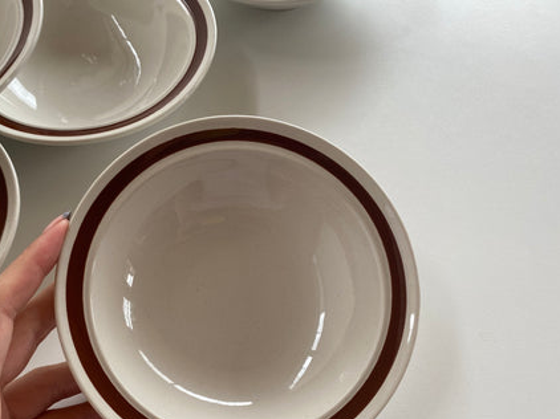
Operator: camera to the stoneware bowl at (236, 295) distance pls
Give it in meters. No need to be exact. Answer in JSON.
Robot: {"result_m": 0.40}
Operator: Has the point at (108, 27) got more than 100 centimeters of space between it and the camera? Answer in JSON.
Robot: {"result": false}
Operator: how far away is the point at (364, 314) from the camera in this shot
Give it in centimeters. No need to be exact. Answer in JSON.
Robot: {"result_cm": 37}
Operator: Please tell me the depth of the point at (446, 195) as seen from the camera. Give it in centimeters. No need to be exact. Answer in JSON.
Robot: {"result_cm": 44}
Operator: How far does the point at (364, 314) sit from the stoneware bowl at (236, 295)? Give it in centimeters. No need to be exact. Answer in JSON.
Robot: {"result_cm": 6}
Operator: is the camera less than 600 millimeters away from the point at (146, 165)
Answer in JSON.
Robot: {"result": true}
